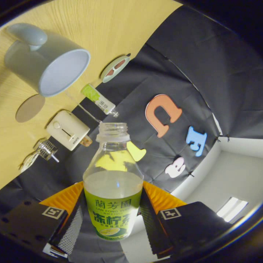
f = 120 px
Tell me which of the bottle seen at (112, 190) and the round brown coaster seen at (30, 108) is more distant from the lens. the round brown coaster
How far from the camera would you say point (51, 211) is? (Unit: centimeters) 4.8 cm
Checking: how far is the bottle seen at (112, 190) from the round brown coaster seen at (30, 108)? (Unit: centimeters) 35.1 cm
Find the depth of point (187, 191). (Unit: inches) 54.0 in
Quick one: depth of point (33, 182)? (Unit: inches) 25.2 in
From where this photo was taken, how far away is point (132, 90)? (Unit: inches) 29.7 in
